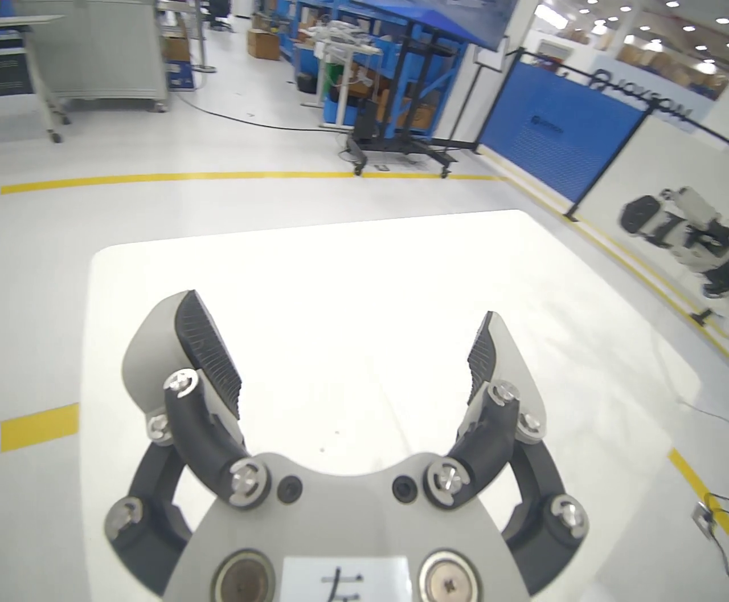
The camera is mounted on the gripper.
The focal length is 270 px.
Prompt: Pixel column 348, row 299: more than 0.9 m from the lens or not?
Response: No.

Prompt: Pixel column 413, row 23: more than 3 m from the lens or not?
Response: No.

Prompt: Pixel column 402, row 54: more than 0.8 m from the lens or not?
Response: Yes.

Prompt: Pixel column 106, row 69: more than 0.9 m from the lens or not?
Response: Yes.

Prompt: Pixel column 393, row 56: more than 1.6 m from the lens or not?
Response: Yes.

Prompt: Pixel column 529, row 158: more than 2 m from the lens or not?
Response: Yes.

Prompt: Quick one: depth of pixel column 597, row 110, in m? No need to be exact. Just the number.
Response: 2.4

